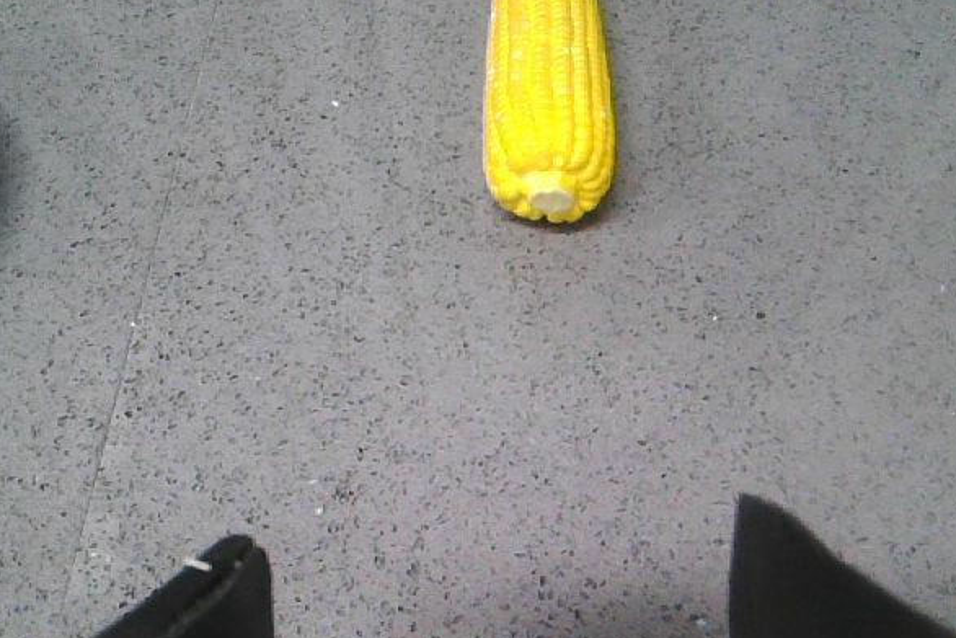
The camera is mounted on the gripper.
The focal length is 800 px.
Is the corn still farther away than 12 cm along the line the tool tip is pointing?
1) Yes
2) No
1)
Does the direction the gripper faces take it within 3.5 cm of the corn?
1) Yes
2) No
2)
